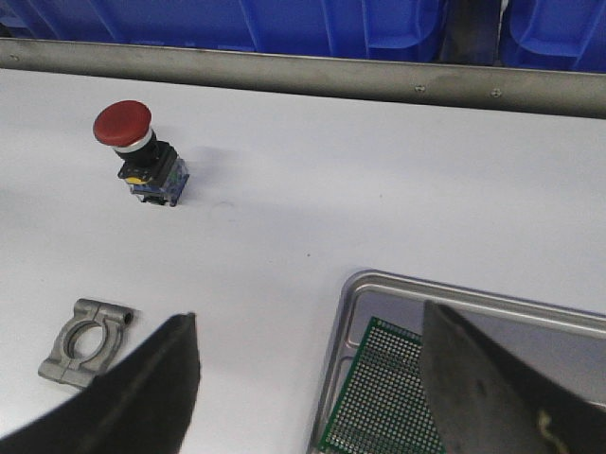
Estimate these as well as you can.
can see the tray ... yes
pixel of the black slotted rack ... not found
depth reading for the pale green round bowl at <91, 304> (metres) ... not in frame
